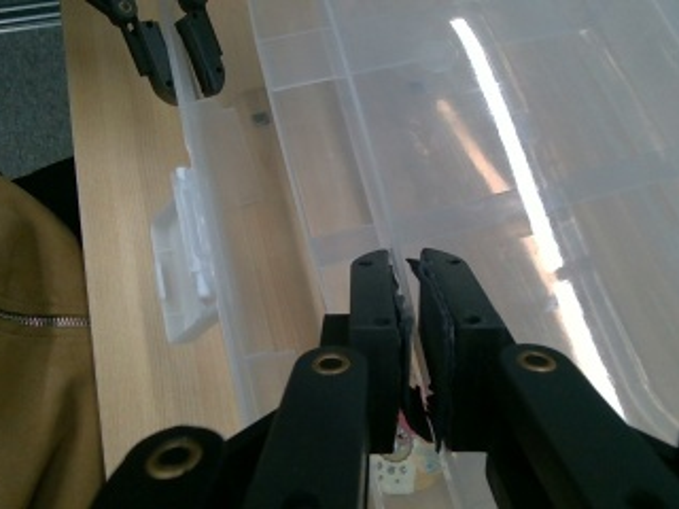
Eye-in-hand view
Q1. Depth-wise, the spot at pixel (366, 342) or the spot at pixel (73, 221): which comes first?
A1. spot at pixel (366, 342)

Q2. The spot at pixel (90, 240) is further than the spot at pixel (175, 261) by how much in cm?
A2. 7.7

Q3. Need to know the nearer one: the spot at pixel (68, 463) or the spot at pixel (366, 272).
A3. spot at pixel (366, 272)

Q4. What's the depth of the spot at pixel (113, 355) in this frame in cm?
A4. 27.4

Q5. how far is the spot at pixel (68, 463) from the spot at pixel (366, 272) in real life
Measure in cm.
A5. 27.6

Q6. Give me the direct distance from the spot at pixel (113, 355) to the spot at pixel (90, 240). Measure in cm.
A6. 7.7

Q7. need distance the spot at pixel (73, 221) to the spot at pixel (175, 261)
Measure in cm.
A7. 21.2

